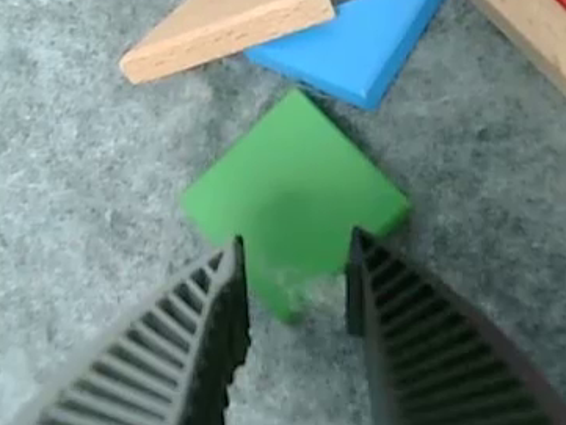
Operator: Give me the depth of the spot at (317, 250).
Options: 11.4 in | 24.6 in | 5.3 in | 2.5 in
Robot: 5.3 in
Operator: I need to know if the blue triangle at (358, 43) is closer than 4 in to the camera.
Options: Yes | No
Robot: No
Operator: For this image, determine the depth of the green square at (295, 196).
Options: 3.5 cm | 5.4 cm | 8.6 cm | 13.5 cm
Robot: 13.5 cm
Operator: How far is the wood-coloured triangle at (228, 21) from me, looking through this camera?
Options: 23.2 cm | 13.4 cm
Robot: 13.4 cm
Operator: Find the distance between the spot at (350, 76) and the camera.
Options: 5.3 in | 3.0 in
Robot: 5.3 in
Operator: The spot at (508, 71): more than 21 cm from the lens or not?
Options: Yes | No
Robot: No
